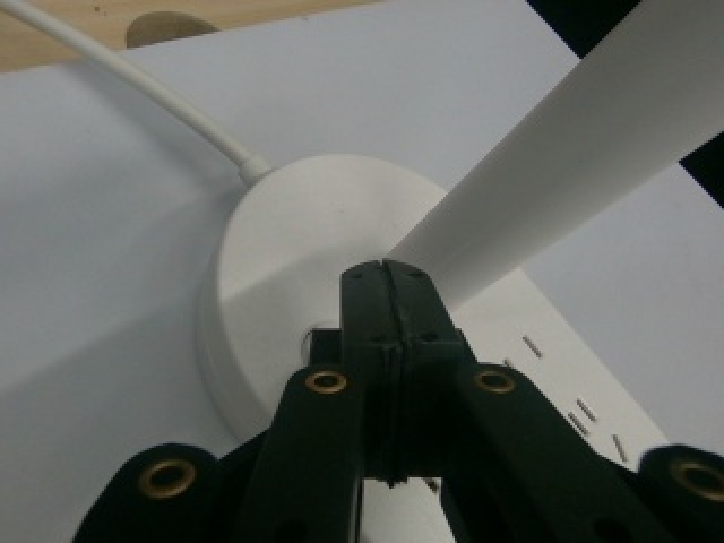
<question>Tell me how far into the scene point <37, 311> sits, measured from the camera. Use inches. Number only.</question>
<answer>4.7</answer>
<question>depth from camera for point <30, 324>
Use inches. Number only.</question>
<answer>4.7</answer>
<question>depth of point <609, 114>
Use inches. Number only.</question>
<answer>3.0</answer>
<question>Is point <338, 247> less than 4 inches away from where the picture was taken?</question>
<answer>No.</answer>
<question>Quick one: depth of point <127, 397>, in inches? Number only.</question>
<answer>4.8</answer>
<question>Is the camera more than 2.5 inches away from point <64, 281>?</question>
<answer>Yes.</answer>
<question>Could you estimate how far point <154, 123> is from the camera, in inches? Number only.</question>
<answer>6.4</answer>
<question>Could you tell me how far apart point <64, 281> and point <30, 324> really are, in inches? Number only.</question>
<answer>0.6</answer>
